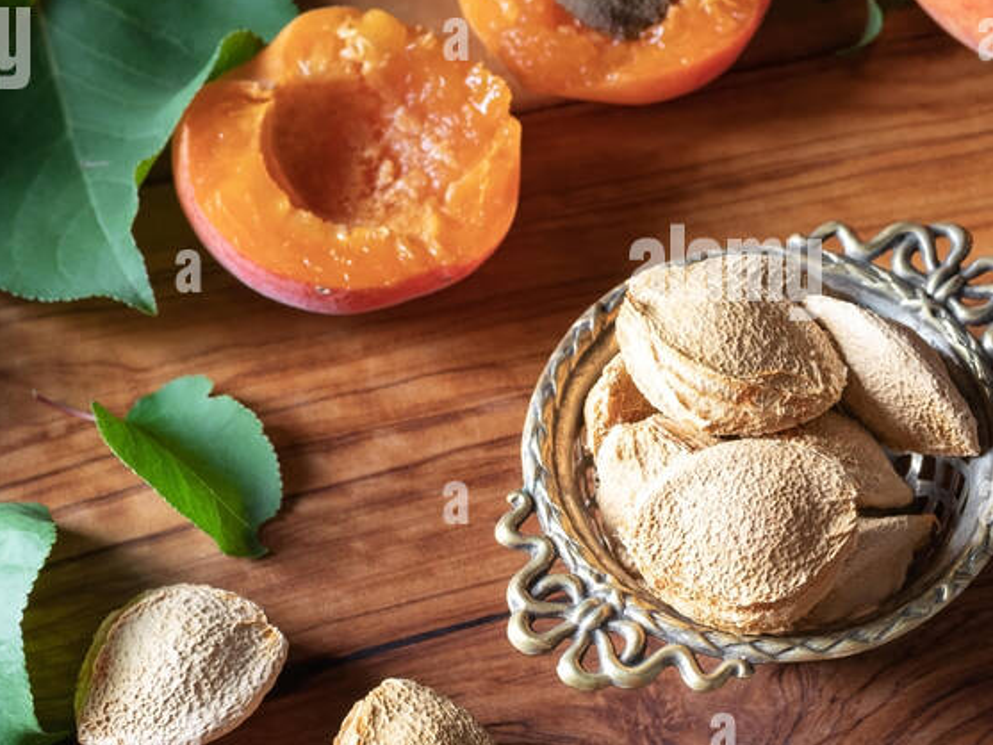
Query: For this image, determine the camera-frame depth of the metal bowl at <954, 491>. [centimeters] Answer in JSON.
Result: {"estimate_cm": 41.3}
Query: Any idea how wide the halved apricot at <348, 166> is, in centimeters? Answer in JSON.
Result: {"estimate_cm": 4.6}
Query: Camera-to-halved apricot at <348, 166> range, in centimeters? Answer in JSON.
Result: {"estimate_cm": 45.1}
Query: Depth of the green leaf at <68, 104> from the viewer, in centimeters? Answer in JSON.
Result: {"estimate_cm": 45.2}
